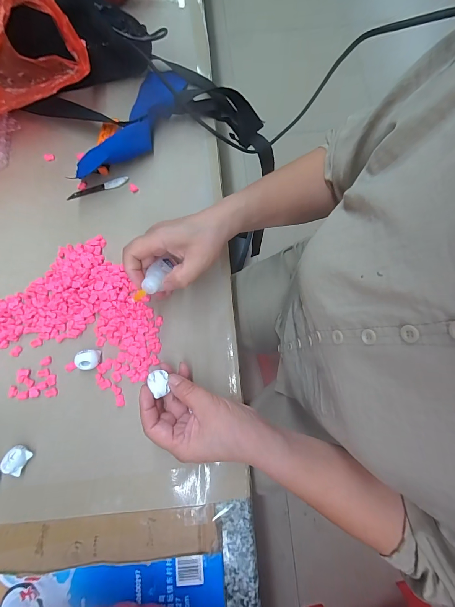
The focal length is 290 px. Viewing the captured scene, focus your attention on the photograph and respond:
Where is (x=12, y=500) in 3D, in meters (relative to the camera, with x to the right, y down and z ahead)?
(-0.221, 0.202, 0.301)

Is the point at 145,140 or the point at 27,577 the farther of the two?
the point at 145,140

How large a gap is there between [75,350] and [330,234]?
0.302 meters

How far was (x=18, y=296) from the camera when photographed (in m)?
0.351

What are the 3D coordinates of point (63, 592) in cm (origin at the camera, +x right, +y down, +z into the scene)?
(-15.5, 27.3, 27.7)

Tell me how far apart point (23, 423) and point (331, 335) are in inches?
13.20

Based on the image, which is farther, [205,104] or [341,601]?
[341,601]

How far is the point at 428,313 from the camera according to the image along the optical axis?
0.610 ft

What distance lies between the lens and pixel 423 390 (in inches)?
7.58

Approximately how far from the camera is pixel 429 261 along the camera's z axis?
18.7 cm

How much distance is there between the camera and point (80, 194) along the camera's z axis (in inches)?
15.16

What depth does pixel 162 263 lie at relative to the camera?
0.315 m

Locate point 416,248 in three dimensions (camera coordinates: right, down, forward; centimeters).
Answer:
(12.6, -3.6, 19.5)

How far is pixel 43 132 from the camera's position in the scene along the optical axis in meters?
0.404

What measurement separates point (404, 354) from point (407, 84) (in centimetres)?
21.3

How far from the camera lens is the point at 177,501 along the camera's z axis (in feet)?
0.989

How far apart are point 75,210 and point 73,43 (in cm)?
19.5

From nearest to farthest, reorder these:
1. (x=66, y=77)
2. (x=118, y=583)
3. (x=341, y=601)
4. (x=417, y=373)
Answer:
(x=417, y=373), (x=118, y=583), (x=66, y=77), (x=341, y=601)

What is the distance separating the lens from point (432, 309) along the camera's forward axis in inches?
7.22

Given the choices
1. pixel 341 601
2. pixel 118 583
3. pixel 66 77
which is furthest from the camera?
pixel 341 601

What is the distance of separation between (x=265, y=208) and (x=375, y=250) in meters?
0.154

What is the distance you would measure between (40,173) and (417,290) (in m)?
0.462

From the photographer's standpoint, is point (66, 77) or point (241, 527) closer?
point (241, 527)
